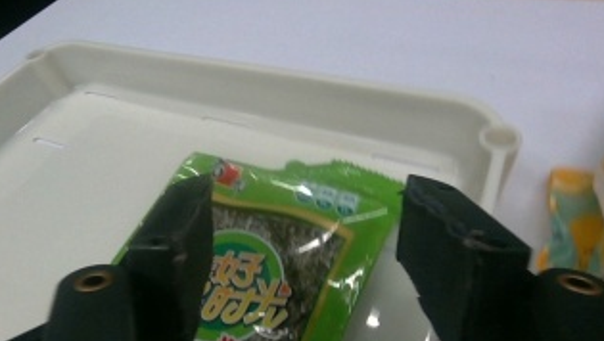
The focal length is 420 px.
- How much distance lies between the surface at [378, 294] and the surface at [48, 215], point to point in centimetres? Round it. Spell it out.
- nineteen centimetres
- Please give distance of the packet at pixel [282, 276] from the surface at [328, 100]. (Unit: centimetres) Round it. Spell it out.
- eleven centimetres
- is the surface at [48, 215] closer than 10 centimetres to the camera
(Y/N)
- N
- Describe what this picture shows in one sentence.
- Two black gripper fingers are positioned around a shiny green snack packet with Chinese writing, which lies in a white plastic tray on a pale surface, with part of an orange and green item at the right edge.
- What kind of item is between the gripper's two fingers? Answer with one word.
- Packet
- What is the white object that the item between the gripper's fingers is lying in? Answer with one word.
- Tray
